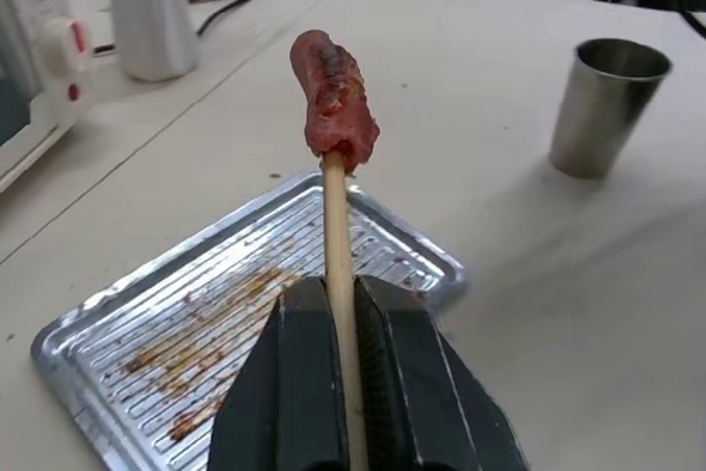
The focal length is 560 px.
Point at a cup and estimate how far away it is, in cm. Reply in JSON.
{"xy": [589, 108], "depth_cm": 36.3}
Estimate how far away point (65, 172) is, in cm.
42.1
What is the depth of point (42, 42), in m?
0.367
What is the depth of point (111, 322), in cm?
31.5
